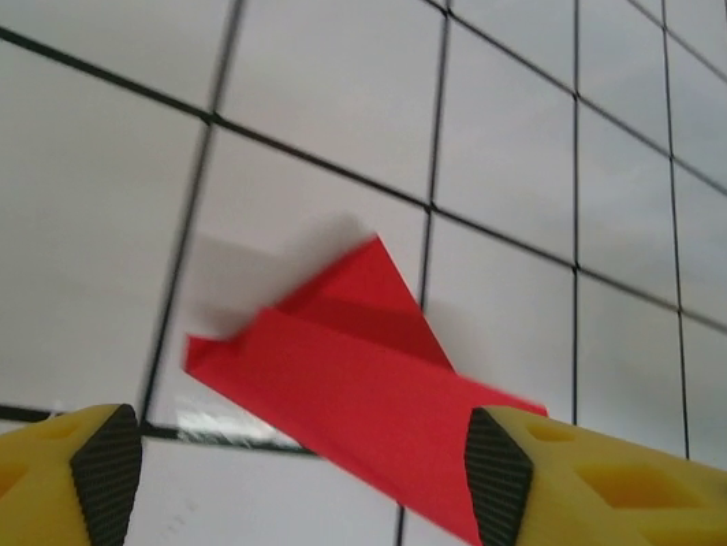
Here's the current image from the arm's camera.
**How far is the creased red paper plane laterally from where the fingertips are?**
Right: 1.3 cm

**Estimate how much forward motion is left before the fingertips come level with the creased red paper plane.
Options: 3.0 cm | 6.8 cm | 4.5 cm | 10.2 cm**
6.8 cm

